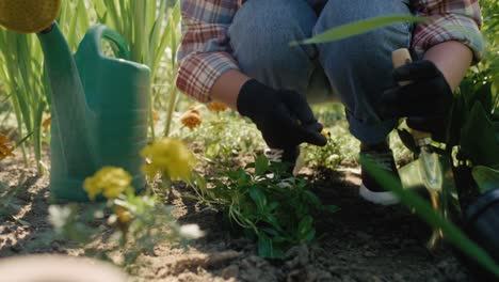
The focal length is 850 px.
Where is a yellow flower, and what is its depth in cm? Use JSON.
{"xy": [168, 159], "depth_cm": 113.7}
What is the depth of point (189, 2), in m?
1.899
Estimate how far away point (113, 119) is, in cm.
168.0
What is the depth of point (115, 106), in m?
1.681
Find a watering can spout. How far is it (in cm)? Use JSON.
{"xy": [66, 100], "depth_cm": 160.7}
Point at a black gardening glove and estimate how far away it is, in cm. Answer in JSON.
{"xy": [279, 115], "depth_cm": 155.9}
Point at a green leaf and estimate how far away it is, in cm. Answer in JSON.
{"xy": [358, 28], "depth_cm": 112.3}
